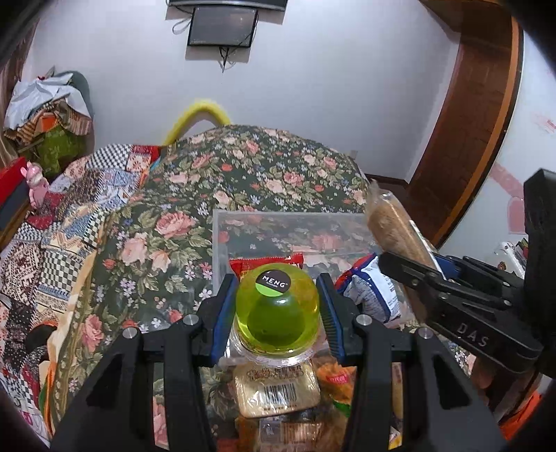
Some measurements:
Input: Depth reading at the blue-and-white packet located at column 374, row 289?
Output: 23.0 centimeters
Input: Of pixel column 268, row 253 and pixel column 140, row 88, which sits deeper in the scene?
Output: Pixel column 140, row 88
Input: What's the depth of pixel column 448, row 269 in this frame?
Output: 13.3 centimeters
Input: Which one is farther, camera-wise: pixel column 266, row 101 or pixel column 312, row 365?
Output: Pixel column 266, row 101
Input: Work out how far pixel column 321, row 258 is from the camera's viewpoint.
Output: 31.2 centimeters
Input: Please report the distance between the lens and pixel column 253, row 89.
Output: 124.5 centimeters
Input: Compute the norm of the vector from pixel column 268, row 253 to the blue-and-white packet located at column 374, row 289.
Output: 14.5 centimeters
